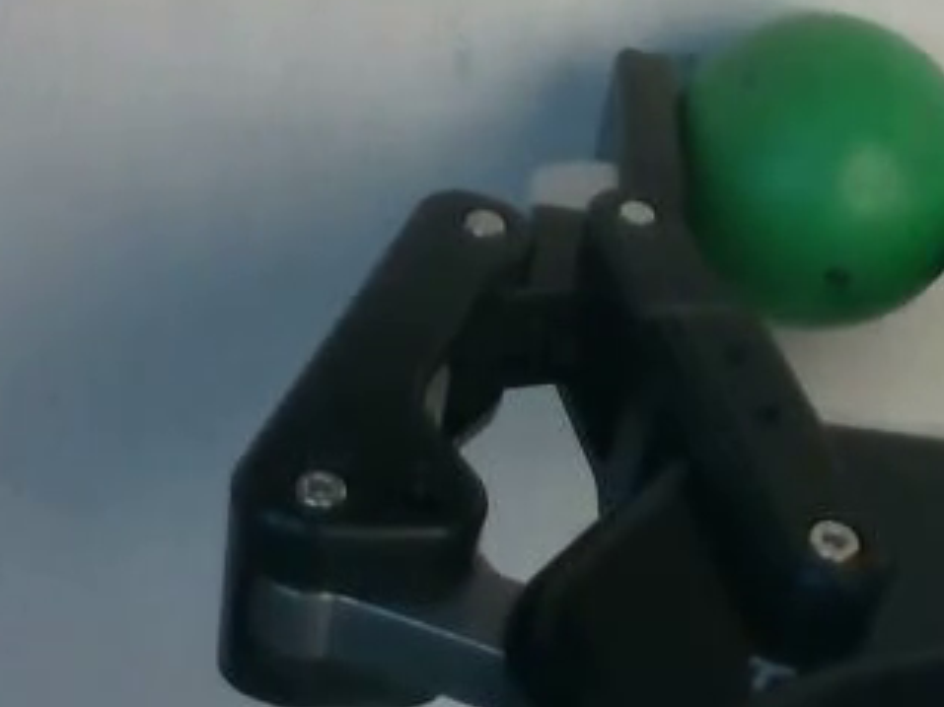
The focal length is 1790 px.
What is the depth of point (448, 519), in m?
0.154
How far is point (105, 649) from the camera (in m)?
0.306
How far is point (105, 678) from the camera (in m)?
0.309
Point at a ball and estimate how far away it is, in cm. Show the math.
Location: (830, 161)
Opposite edges: (820, 12), (843, 324)
Apparent span = √((843 - 820)² + (324 - 12)²) = 313 px
Physical span ≈ 4.1 cm
Depth = focal length · physical span / apparent span = 1790 · 4.1 / 313 = 23.4 cm
